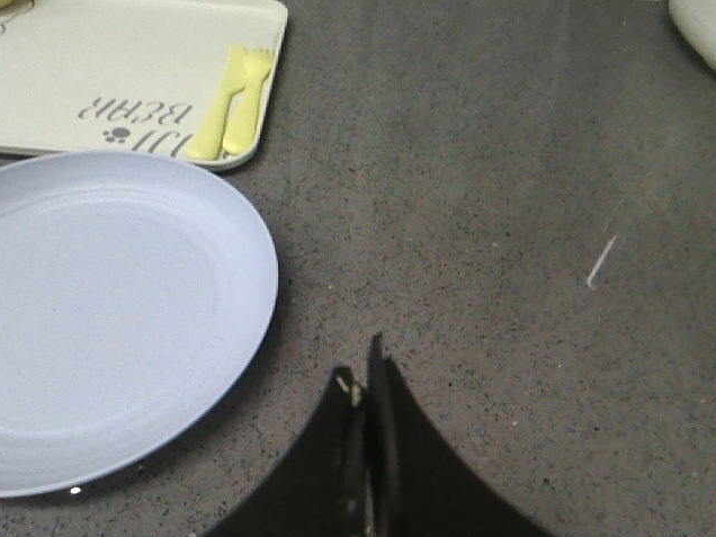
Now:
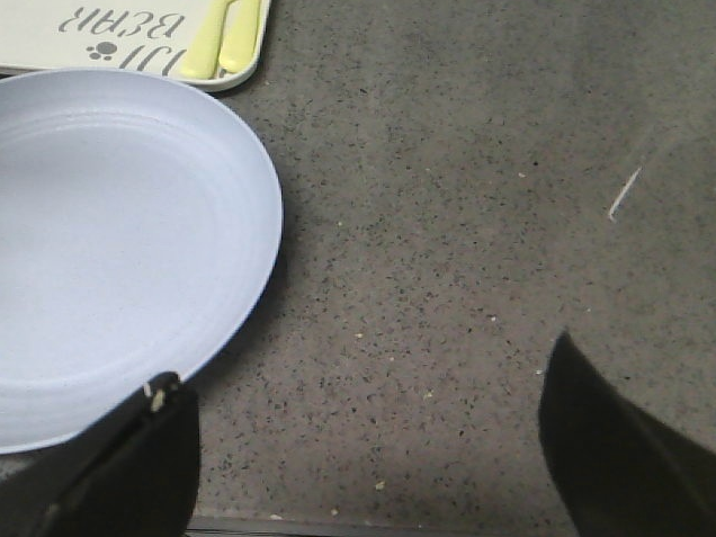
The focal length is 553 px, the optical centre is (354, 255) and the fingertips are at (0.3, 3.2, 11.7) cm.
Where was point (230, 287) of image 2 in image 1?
[227, 346]
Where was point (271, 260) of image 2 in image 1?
[267, 321]
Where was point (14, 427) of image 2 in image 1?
[23, 473]
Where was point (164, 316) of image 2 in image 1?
[166, 372]
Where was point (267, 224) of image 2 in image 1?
[263, 288]
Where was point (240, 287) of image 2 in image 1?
[237, 345]
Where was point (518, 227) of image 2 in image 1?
[493, 291]
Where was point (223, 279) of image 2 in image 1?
[221, 338]
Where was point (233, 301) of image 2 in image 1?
[230, 358]
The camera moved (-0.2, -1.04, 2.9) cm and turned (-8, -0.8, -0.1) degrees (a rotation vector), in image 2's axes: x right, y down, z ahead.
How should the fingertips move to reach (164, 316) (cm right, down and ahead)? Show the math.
In image 1: (166, 372)
Lens distortion: small
Corrected for the turn = (166, 372) rotated by (8, 0.8, 0.1) degrees = (178, 292)
Disparity in y = 292 - 316 = -24 px
Pixels from centre = 292 - 255 = 37 px
Depth = (focal length * move down - pixels from centre * move ahead) / disparity = (553 * (-1.04) - 37 * 2.9) / (-24) = (-575.12 - 107.3) / (-24) = -682.42 / (-24) = 28.4 cm
Right of the camera = (x - centre x) * depth / focal length = (164 - 354) * 28.4 / 553 = -9.8 cm
Down from the camera = (y - centre y) * depth / focal length = (316 - 255) * 28.4 / 553 = 3.1 cm
From the fingertips = (right, down, depth) - fingertips = (-9.8, 3.1, 28.4) - (0.3, 3.2, 11.7) = (-10.1, -0.1, 16.7) cm
If I closed now, would that point be between the fingertips? no
